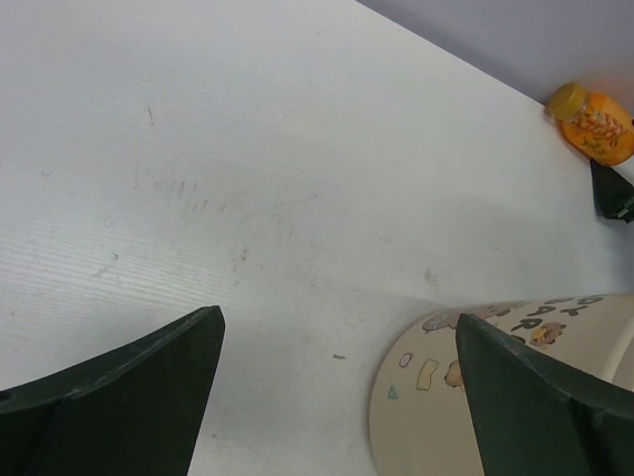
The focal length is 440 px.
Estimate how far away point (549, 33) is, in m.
0.456
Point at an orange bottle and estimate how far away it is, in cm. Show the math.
Location: (592, 121)
Edges: (557, 90), (630, 155)
Apparent size = √((630 - 557)² + (155 - 90)²) = 98 px
Actual size ≈ 12.3 cm
Distance from the camera = focal length × actual size / apparent size = 440 × 12.3 / 98 = 55.2 cm
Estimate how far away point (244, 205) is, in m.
0.372
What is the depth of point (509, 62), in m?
0.507
